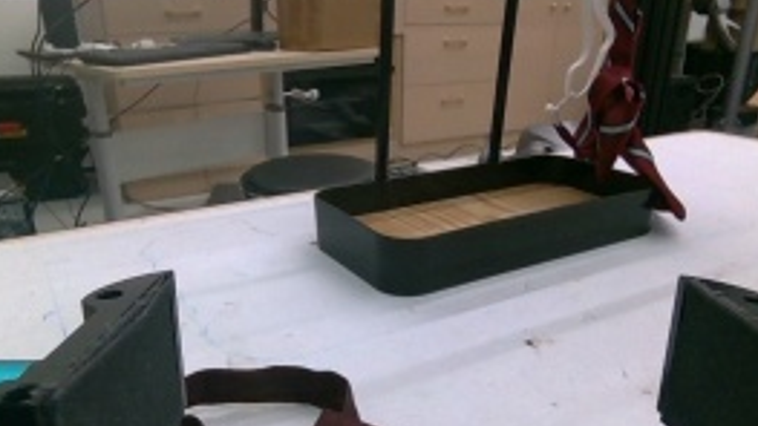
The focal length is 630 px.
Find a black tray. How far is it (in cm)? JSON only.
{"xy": [433, 260], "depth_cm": 30.3}
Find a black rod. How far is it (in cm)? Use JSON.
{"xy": [497, 113], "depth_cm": 42.5}
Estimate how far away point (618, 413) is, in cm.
22.0
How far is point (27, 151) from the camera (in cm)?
239.0
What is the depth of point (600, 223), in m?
0.356
